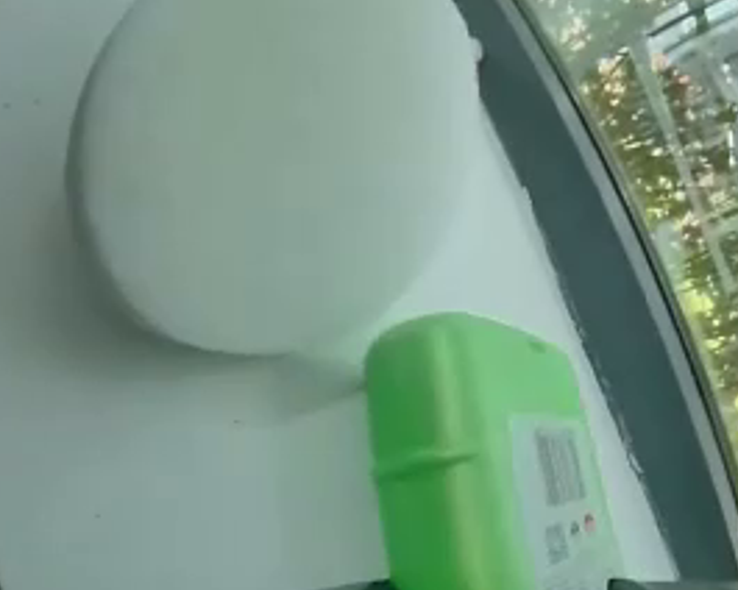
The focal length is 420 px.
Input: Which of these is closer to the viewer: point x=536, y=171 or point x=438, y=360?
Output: Pretty sure it's point x=438, y=360.
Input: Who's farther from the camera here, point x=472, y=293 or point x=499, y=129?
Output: Farther: point x=499, y=129
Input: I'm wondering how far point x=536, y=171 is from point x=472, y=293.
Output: I'd say 12.1 centimetres.
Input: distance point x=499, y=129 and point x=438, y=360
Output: About 27.5 centimetres.
